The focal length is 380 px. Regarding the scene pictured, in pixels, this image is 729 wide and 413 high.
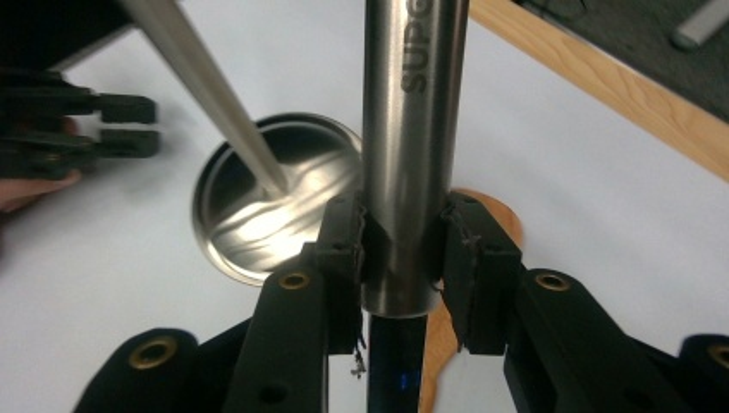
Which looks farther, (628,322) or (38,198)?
(38,198)

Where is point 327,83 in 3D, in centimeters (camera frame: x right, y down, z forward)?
(-3.3, -11.0, 33.5)

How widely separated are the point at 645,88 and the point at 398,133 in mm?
345

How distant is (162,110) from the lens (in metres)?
0.341

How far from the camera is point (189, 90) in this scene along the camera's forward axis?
0.171 metres

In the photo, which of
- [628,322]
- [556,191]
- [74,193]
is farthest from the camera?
[74,193]

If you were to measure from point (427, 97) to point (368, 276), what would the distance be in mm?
47

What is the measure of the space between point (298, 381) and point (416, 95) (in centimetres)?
6.3

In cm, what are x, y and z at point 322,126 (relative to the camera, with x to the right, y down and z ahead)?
(-3.5, -6.6, 31.3)

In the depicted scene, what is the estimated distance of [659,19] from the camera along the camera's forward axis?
114.0 cm

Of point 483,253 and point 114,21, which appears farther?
point 114,21

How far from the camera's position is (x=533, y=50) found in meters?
0.349

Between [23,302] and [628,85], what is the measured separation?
523mm

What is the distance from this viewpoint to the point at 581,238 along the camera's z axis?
25.9cm

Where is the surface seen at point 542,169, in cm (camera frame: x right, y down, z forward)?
(13.5, -2.7, 28.2)

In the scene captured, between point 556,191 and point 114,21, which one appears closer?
point 556,191

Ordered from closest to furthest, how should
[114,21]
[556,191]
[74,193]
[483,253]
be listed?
1. [483,253]
2. [556,191]
3. [74,193]
4. [114,21]

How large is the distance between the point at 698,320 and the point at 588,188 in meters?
0.104

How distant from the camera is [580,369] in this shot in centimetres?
5.2

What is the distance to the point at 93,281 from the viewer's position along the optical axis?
282 millimetres

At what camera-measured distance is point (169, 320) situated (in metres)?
0.264

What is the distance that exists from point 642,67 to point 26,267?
4.623 ft

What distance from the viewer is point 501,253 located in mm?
74
